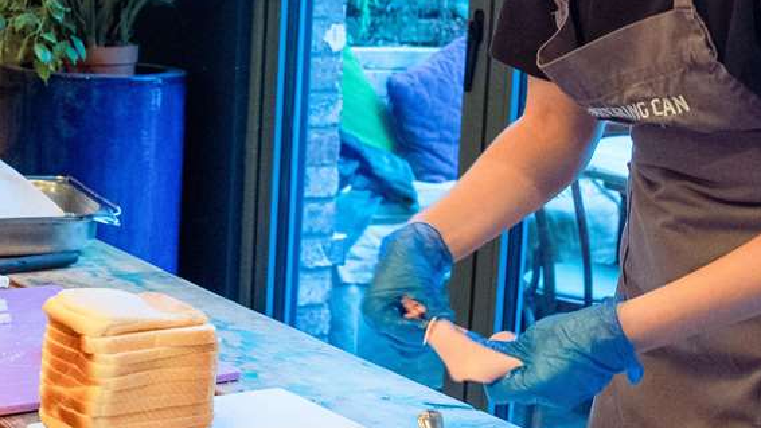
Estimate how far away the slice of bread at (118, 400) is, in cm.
137.8
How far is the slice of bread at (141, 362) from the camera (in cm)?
137.7
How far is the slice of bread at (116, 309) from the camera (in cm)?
140.8
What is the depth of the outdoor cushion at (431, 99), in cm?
347.9
